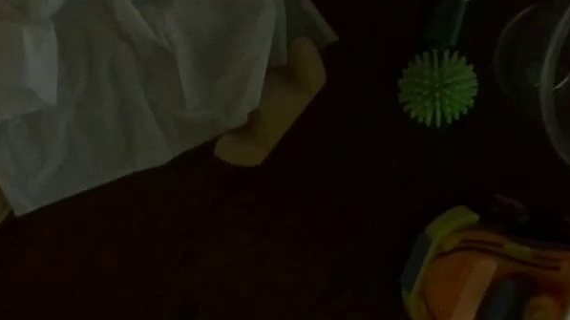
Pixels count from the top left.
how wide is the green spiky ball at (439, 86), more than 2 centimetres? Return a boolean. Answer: true
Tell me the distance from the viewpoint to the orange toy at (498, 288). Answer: 14.0 inches
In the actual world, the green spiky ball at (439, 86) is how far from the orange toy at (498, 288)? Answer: 4.2 inches
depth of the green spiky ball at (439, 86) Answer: 13.9 inches
